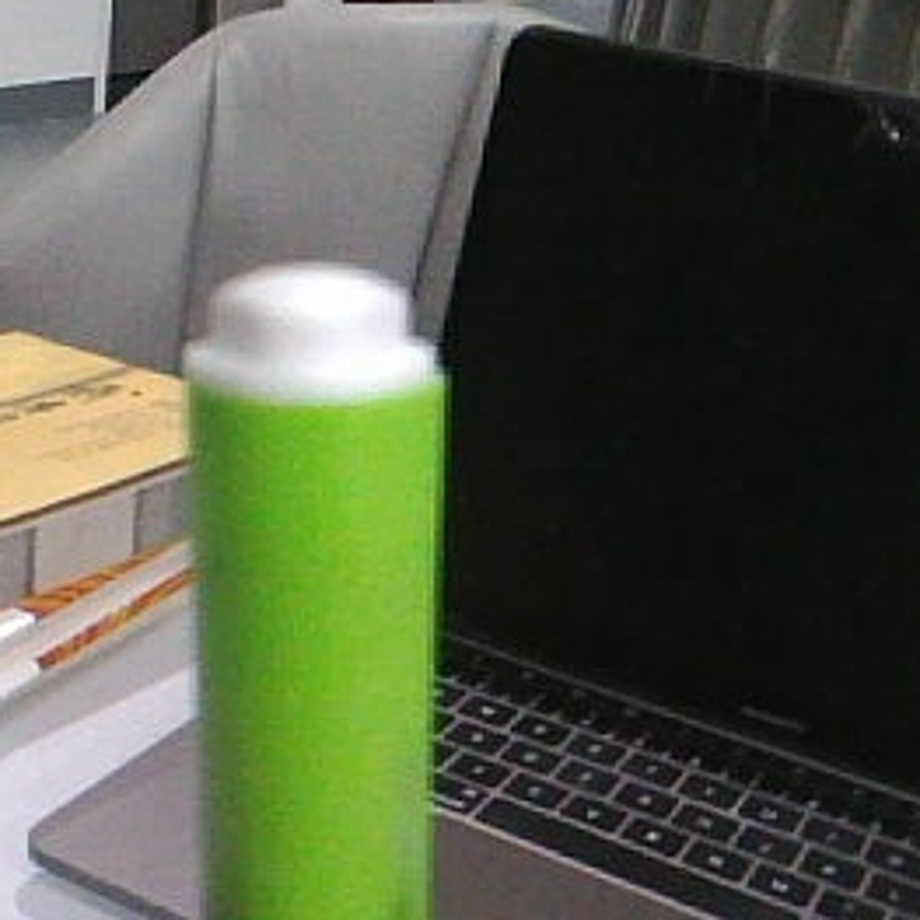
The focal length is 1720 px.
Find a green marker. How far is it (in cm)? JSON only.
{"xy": [313, 383], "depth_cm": 8.8}
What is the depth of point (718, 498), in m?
0.56
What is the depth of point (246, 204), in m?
1.01
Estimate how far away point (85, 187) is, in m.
0.99
